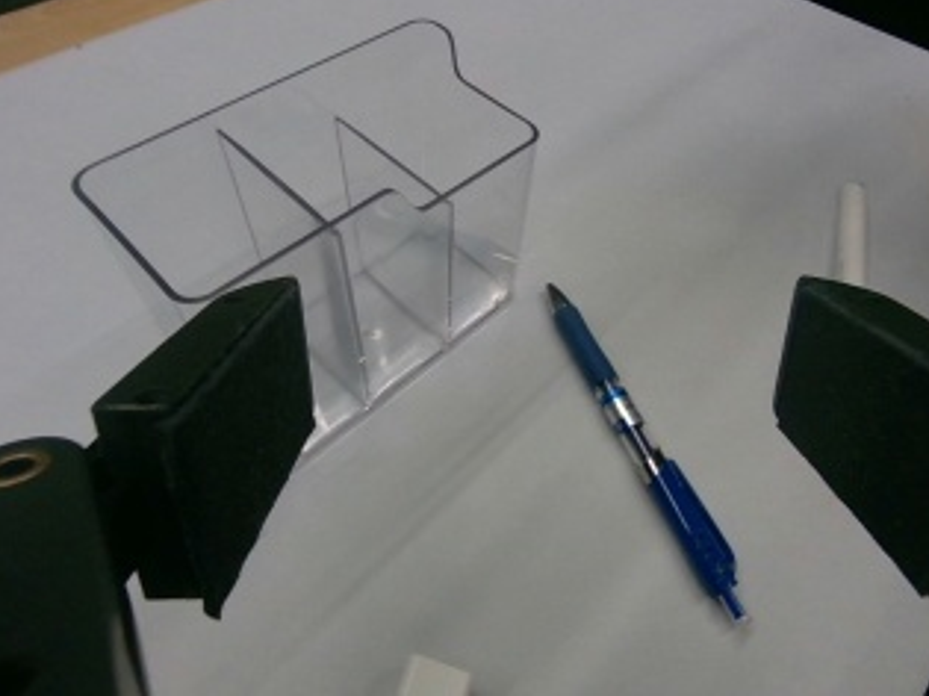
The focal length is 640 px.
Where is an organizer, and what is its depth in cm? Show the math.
Pixel: (343, 184)
Endpoints: (253, 91), (442, 355)
Size in pixels = sqrt((442 - 253)**2 + (355 - 91)**2) = 325 px
Physical size ~ 11.7 cm
Depth = focal length * physical size / size in pixels = 640 * 11.7 / 325 = 23.0 cm
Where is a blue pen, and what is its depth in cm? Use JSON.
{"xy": [706, 550], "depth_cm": 21.8}
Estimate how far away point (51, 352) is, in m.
0.257
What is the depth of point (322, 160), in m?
0.229
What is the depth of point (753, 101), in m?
0.380
